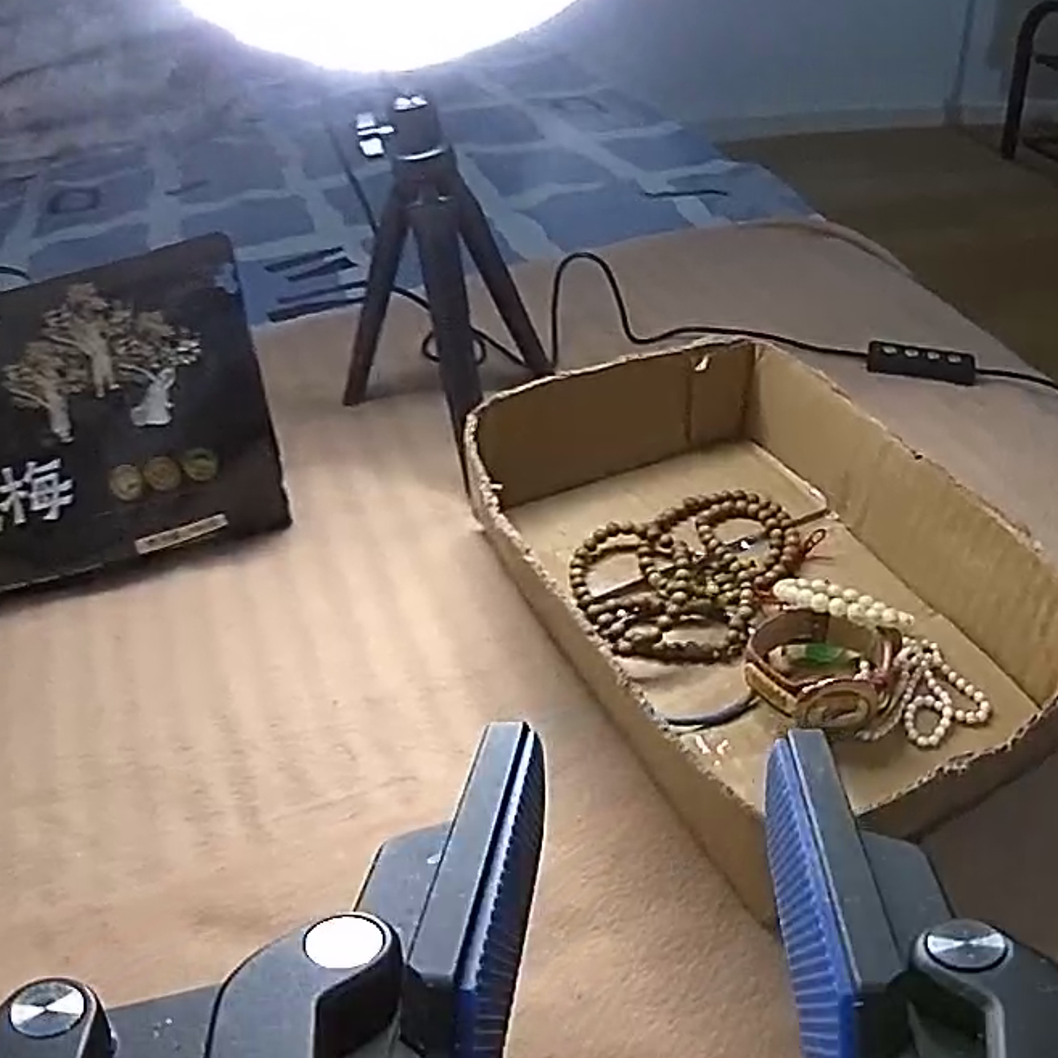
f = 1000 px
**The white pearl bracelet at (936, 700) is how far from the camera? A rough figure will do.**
About 39 cm.

